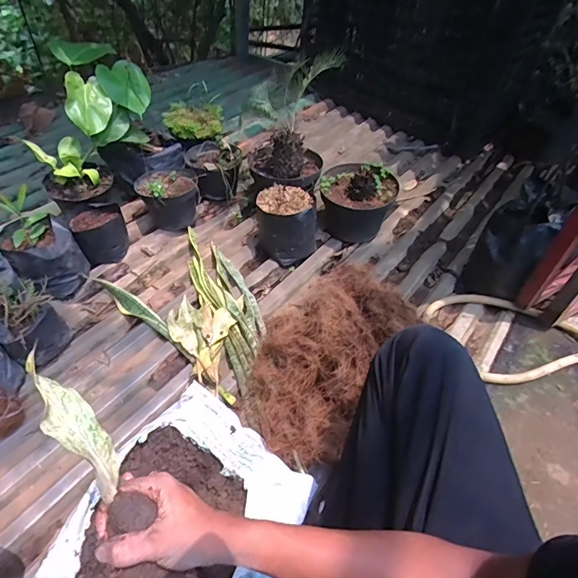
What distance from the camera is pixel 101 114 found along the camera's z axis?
102.2 cm

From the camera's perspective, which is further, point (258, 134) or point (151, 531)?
point (258, 134)

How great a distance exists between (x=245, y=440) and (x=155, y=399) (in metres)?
0.221

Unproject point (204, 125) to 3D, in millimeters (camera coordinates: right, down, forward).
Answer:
(-255, -492, 1230)

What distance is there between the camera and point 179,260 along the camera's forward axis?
1087 mm

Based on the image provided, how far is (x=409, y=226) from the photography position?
1219 mm

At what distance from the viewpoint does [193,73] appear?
6.013ft

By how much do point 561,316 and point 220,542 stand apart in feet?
3.132

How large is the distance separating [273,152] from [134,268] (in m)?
0.482

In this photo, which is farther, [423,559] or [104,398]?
[104,398]

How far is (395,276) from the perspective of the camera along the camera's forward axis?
1086mm

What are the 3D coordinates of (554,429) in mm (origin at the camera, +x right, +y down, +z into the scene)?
(519, 274, 798)

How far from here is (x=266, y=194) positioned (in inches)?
41.83

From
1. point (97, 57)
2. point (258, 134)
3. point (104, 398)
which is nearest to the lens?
point (104, 398)

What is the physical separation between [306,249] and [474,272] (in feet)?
1.372

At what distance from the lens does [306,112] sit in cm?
172.8

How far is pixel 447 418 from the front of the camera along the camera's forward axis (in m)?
0.454

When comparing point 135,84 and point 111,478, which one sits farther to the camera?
point 135,84

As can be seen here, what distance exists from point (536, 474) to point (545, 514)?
0.066m

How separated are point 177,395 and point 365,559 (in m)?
0.516

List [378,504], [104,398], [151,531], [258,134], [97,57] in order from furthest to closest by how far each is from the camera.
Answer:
[258,134] → [97,57] → [104,398] → [378,504] → [151,531]

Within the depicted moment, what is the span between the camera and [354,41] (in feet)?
5.453

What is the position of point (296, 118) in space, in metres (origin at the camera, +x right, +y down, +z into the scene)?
(0.031, -0.722, 1.729)
